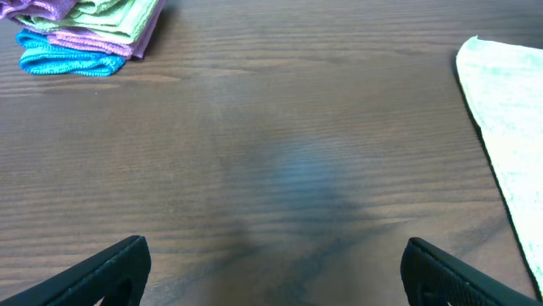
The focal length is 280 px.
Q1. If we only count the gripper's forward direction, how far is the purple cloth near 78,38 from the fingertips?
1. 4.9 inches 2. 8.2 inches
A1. 2

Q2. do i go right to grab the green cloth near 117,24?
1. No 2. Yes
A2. 1

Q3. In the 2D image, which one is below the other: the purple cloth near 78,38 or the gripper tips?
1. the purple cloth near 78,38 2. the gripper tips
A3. 2

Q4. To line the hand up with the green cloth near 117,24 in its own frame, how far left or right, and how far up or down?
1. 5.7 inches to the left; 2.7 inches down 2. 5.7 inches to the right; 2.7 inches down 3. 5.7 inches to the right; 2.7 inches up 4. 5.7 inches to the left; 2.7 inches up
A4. 4

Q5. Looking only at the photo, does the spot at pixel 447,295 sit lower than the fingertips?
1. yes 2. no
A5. 1

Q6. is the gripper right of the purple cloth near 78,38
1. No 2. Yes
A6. 2

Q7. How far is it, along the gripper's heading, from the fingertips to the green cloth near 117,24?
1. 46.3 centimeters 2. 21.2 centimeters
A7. 2

